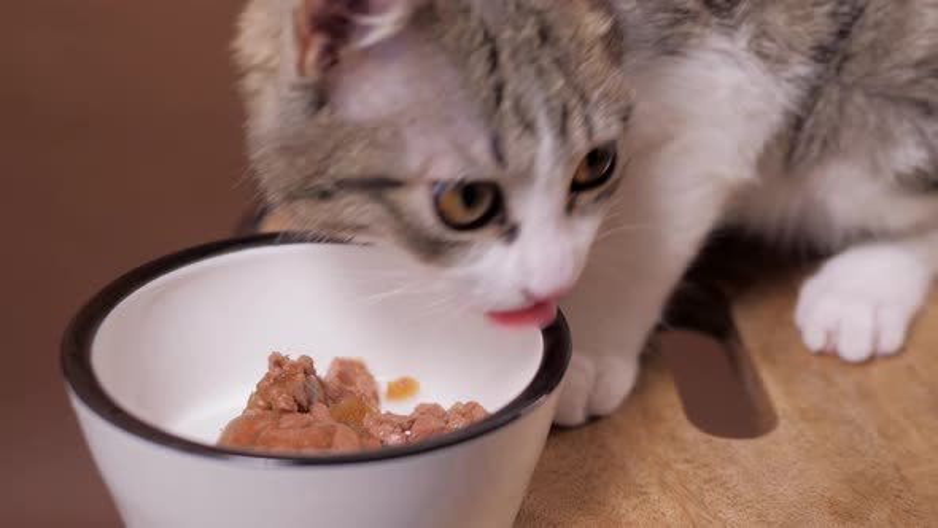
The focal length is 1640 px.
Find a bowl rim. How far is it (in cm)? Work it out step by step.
Location: (166, 439)
Endpoints: (61, 344), (542, 401)
Size in pixels = sqrt((542 - 61)**2 + (401 - 344)**2) = 484 px
Actual size ~ 12.3 cm
Depth = focal length * actual size / size in pixels = 1640 * 12.3 / 484 = 41.7 cm
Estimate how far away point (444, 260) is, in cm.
44.3
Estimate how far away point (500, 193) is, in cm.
42.9
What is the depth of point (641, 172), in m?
0.510
